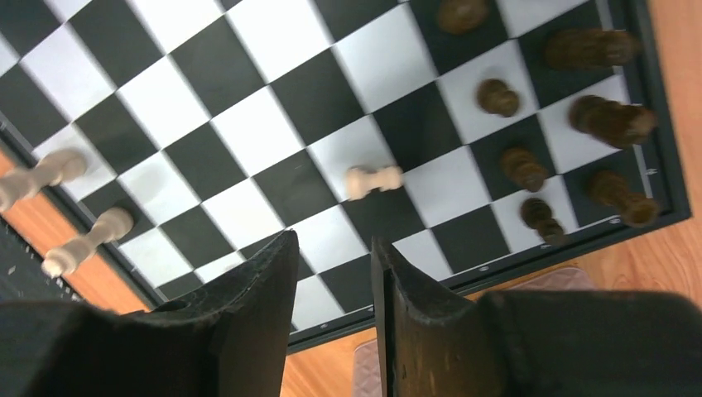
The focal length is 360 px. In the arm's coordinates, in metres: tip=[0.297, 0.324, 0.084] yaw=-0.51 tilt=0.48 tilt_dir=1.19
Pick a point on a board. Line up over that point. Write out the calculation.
Board: pixel (223, 101)
Going straight down, the gripper lands at: (342, 195)
Gap right in the image ≈ -0.060 m
Gap up in the image ≈ 0.050 m
Image right, in the arm's axes = (cos(yaw), sin(yaw)) = (cos(-0.51), sin(-0.51)) = (0.873, -0.488)
Image up, in the arm's axes = (-sin(yaw), cos(yaw)) = (0.488, 0.873)
Move = gap right × image right + gap up × image up = -0.060 × (0.873, -0.488) + 0.050 × (0.488, 0.873) = (-0.028, 0.073) m
New position = tip + move = (0.297, 0.324) + (-0.028, 0.073) = (0.269, 0.397) m
Length of the move = √((-0.028)² + 0.073²) = 0.078 m
Lined up before moving (within 0.02 m)? 0.078 ≥ 0.02, so no
